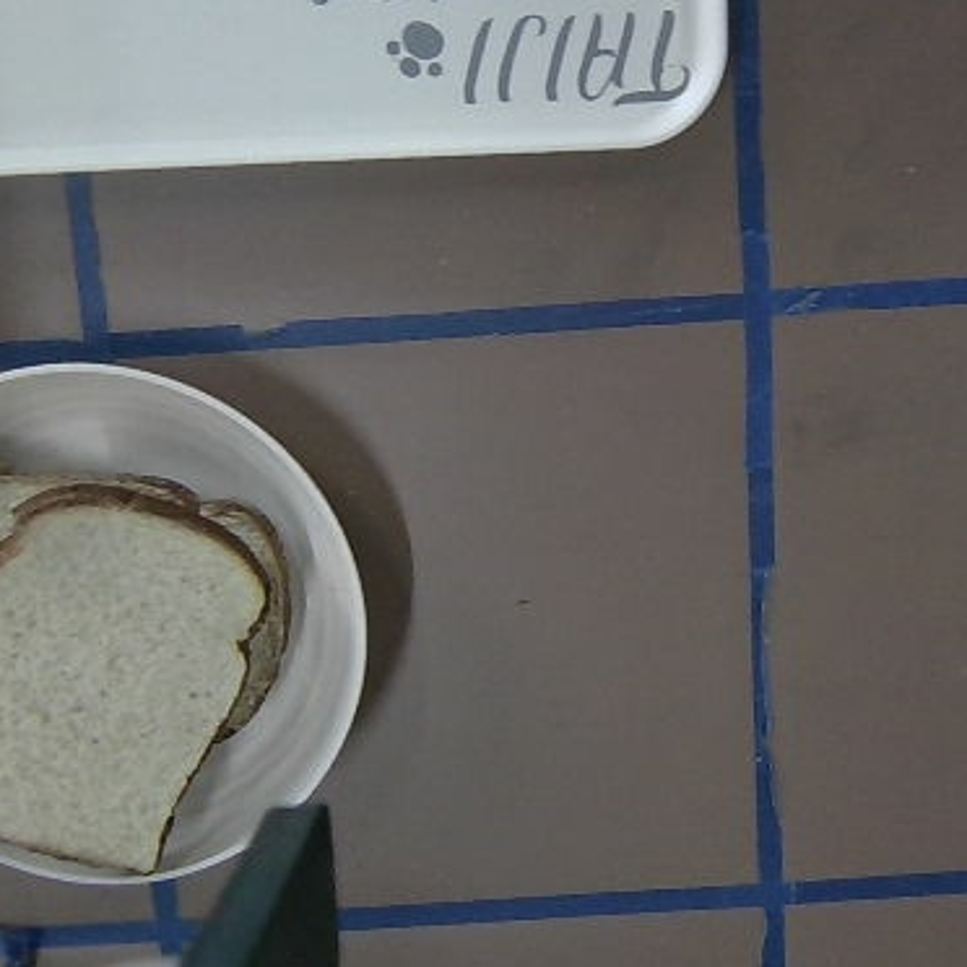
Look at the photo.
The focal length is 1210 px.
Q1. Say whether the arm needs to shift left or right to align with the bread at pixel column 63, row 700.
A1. From what I can see, left.

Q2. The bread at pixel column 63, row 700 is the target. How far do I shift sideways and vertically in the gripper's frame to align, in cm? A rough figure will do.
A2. It's 20 centimeters left and 8 centimeters down.

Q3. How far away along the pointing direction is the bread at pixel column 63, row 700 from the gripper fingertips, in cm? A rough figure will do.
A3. Roughly 26 centimeters.

